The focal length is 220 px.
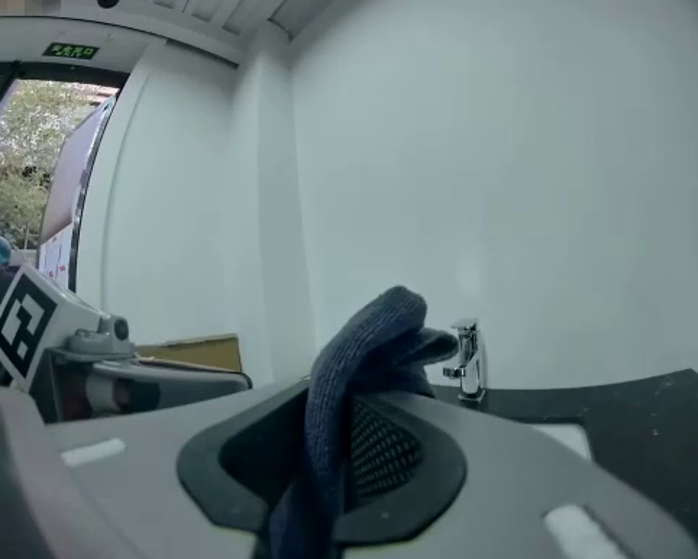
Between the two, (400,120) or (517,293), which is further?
(400,120)

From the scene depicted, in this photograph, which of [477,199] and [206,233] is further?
[206,233]

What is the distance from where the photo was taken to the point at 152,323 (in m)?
0.618

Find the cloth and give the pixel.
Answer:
(361, 365)

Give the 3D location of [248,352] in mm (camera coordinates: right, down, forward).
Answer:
(-367, 273, 731)

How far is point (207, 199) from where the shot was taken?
0.834 metres

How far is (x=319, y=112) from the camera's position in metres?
0.794

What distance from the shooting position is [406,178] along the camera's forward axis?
0.576 m

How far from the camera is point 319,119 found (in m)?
0.794

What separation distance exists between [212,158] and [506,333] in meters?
1.305

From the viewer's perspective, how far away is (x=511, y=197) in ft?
1.361

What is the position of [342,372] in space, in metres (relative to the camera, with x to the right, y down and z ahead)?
(-0.002, 0.041, 0.092)

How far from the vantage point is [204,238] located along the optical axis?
0.811 metres

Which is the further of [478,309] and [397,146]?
[397,146]

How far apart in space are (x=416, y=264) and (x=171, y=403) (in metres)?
0.559

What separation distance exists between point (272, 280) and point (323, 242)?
0.732 ft

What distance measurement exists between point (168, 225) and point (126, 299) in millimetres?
337

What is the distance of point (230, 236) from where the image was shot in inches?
32.34

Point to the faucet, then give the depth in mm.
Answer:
(469, 359), 397 mm
